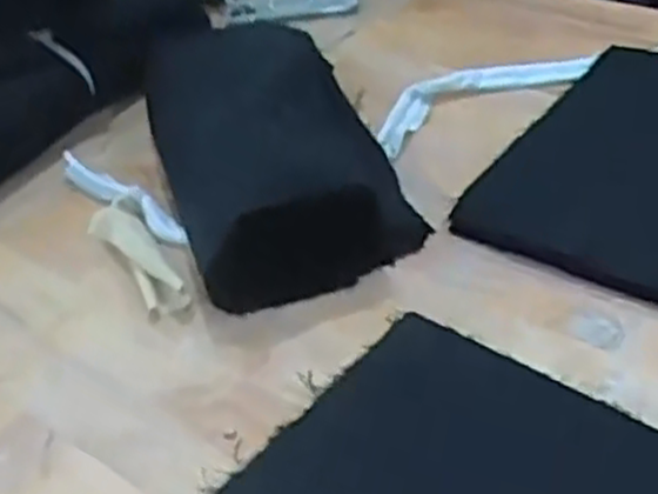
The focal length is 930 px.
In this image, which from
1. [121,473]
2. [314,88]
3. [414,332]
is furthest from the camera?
[314,88]

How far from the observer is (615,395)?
0.550 metres

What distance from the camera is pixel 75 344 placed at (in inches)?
26.23

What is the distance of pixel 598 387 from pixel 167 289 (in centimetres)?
31.2

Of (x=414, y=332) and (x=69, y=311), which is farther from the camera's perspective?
(x=69, y=311)

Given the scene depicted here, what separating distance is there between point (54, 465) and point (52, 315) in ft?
0.496

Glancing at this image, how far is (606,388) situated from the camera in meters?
0.554

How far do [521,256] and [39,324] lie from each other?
0.355 m

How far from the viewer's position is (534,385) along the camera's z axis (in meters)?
0.570

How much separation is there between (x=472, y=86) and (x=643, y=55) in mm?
164

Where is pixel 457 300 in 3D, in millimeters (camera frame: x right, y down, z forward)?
(89, 37, 637)

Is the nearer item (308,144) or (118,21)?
(308,144)

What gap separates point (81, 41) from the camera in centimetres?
98.7

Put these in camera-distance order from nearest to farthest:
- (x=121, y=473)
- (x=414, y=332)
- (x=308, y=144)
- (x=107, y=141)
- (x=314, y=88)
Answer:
(x=121, y=473) < (x=414, y=332) < (x=308, y=144) < (x=314, y=88) < (x=107, y=141)

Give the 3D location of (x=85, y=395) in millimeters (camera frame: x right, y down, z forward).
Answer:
(-161, 99, 622)

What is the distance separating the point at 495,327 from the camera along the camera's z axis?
61.2 cm

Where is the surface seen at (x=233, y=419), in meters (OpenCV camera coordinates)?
(-0.060, 0.108, 0.587)

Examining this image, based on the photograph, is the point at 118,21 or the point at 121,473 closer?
the point at 121,473

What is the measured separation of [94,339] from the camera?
66.6cm

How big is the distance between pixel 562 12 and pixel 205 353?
609 mm

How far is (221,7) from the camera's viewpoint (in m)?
1.165

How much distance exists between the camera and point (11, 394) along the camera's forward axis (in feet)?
2.077

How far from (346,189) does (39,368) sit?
245mm
